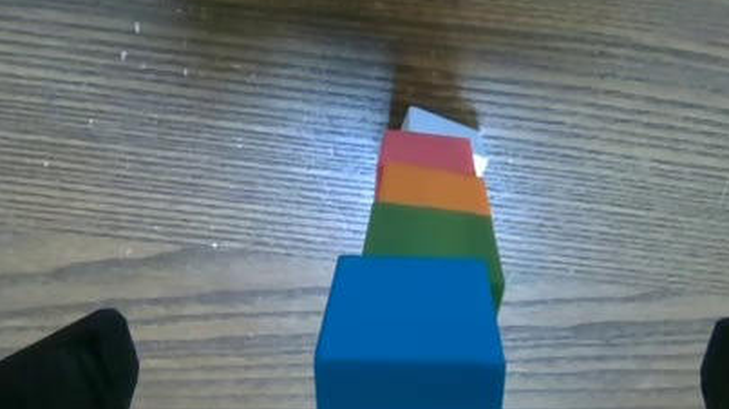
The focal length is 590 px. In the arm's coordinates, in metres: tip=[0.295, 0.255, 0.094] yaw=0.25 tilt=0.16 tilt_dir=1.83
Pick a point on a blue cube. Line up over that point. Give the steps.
Blue cube: at (409, 317)
Where the gripper would land: (417, 347)
Offset right in the picture ≈ -0.001 m
Offset up in the picture ≈ 0.008 m
Picture right, in the arm's axes = (cos(yaw), sin(yaw)) = (cos(0.25), sin(0.25)) = (0.969, 0.247)
Picture up, in the arm's axes = (-sin(yaw), cos(yaw)) = (-0.247, 0.969)
Move = offset right × picture right + offset up × picture up = -0.001 × (0.969, 0.247) + 0.008 × (-0.247, 0.969) = (-0.003, 0.008) m
Goal = tip + move = (0.295, 0.255) + (-0.003, 0.008) = (0.292, 0.263) m
Distance to move = √((-0.003)² + 0.008²) = 0.009 m
Already lined up (within 0.02 m)? 0.009 < 0.02, so yes
